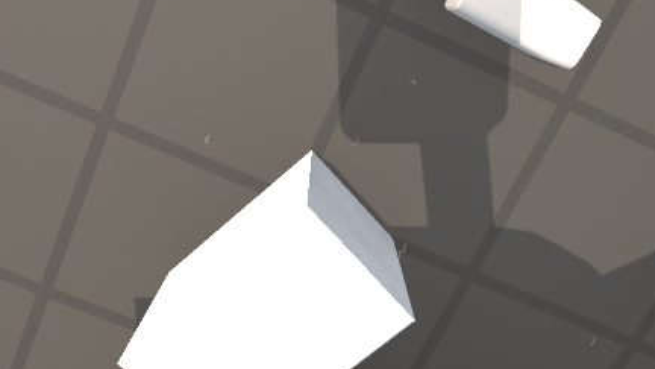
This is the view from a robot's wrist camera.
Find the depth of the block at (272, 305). 10.3 cm
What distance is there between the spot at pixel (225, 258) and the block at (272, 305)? 1.4 cm
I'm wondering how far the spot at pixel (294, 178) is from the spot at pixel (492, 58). 5.1 cm
